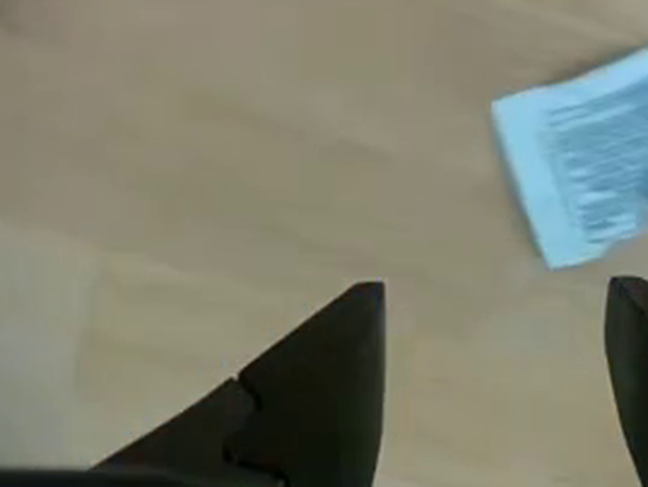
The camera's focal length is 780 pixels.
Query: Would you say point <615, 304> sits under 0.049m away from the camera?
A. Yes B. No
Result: B
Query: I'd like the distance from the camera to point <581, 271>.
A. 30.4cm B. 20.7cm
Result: B
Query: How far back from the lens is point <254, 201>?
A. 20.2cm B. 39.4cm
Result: A
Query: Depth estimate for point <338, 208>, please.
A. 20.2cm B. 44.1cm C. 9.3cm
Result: A
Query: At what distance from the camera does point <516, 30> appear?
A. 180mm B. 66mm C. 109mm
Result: A
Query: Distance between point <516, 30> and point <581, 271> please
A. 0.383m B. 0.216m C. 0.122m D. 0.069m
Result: D
